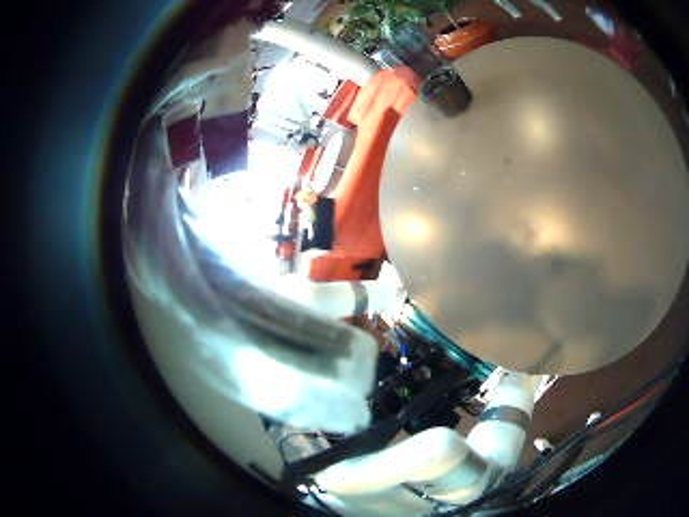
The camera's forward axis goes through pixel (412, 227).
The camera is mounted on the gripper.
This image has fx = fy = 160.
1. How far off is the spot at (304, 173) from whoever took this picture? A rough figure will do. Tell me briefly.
Maybe 298 cm.
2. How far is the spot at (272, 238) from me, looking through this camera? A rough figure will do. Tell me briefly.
It's roughly 359 cm from the lens.
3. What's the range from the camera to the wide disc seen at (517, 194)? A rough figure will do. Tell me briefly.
It's roughly 26 cm from the lens.
